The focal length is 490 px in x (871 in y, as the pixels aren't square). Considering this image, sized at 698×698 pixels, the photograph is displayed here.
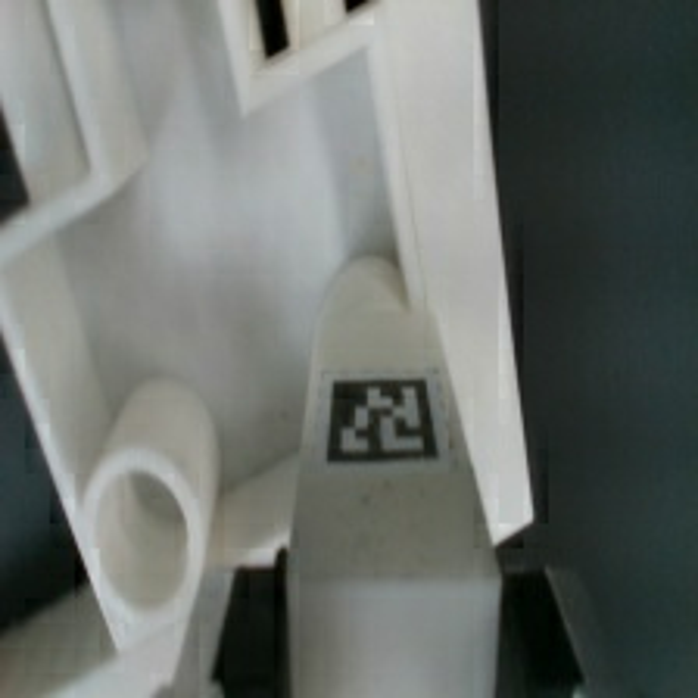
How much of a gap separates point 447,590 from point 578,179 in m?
0.12

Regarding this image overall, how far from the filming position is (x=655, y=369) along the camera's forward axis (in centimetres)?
17.2

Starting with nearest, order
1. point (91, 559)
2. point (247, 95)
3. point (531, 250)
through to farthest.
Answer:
point (247, 95) → point (91, 559) → point (531, 250)

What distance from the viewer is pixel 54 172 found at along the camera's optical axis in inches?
5.19

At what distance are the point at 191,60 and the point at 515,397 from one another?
10.5 centimetres

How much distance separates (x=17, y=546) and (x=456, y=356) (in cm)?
15.1

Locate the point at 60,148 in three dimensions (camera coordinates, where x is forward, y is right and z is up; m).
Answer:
(0.134, -0.079, 0.030)

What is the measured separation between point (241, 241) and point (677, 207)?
0.14m

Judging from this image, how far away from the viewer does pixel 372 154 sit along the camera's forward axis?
148 mm

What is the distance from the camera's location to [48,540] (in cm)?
16.8

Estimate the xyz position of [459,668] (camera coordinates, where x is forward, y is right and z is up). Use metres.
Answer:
(0.070, 0.015, -0.026)

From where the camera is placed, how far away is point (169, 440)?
140 mm

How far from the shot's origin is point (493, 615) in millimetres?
69

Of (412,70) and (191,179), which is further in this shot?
(191,179)

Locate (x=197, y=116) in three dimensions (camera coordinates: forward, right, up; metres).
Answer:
(0.142, -0.045, 0.037)

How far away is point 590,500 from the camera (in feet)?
0.59

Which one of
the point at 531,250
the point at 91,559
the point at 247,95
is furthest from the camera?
the point at 531,250

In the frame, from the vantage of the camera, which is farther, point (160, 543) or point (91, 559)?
point (160, 543)

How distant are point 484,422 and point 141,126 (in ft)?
0.36

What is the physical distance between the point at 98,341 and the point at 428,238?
0.10 meters

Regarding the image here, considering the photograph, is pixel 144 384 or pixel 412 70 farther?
pixel 144 384

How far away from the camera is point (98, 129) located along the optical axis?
0.384 feet

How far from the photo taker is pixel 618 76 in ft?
0.49
